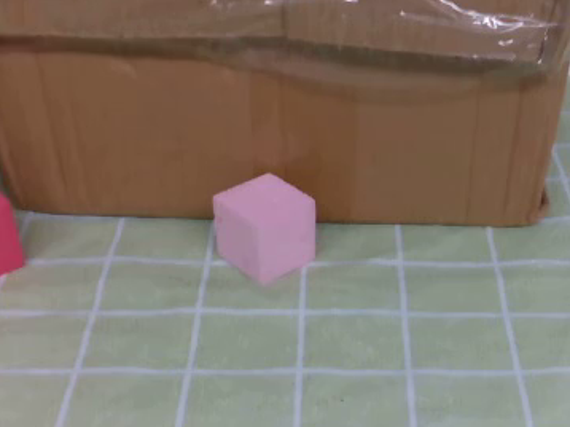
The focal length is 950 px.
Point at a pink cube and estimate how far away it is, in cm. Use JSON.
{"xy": [265, 219], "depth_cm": 64.1}
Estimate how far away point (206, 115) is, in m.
0.662
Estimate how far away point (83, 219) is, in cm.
72.2
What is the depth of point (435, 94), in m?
0.649
